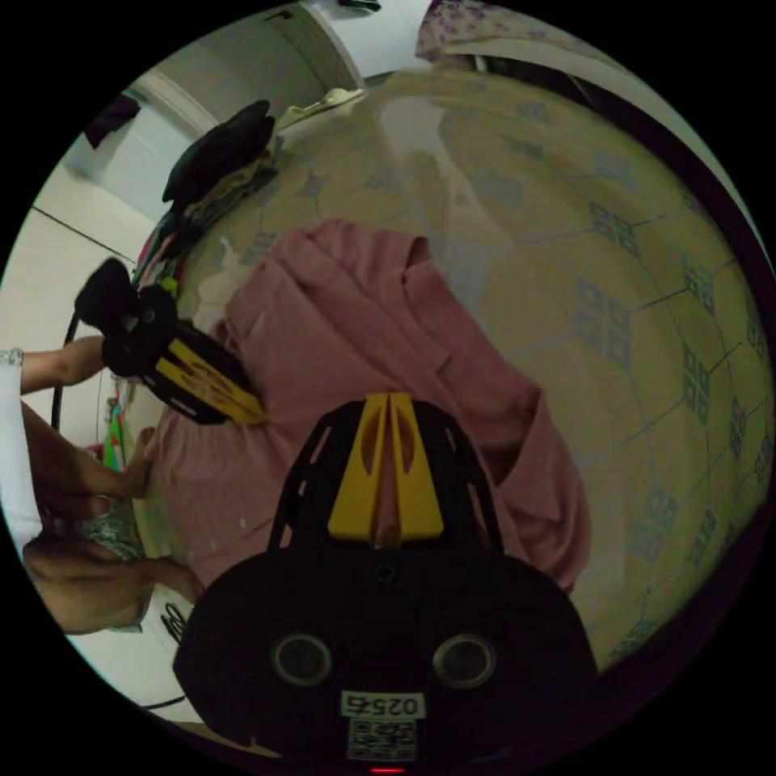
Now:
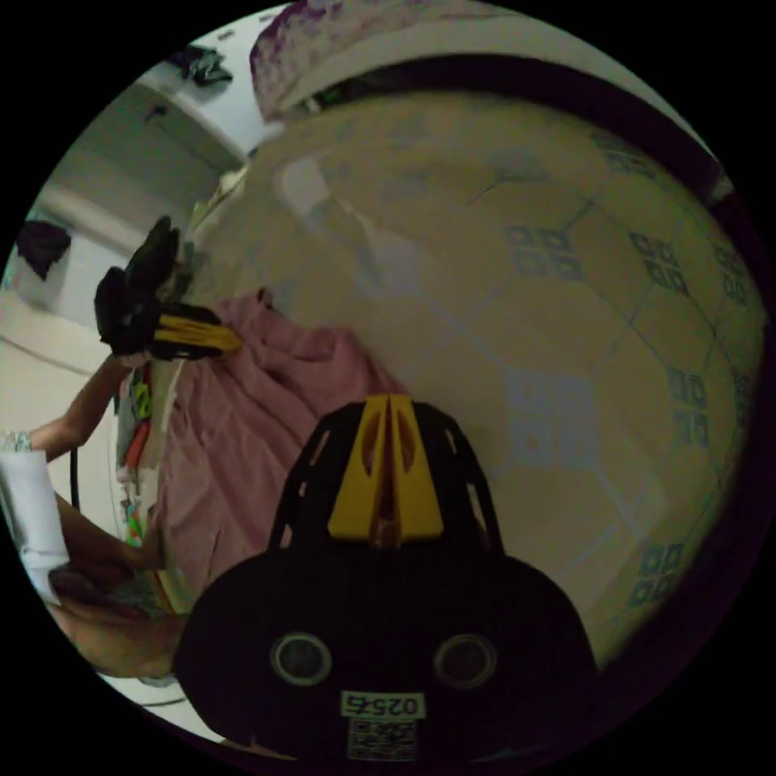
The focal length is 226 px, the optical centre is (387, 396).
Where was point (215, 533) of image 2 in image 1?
[253, 523]
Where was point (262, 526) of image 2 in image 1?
hidden
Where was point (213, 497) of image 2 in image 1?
[266, 486]
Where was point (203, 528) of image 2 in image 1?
[230, 506]
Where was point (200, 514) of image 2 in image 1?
[231, 490]
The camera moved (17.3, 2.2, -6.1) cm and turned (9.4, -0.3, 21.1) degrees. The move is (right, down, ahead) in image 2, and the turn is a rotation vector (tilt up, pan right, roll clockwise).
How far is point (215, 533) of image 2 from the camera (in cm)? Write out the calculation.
Match in image 1: (253, 523)
Lens distortion: too large to triangulate
Depth by eye ≈ 24.6 cm
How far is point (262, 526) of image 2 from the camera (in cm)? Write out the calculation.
Match in image 1: hidden, so can't triangulate
Depth by eye ≈ 20.2 cm
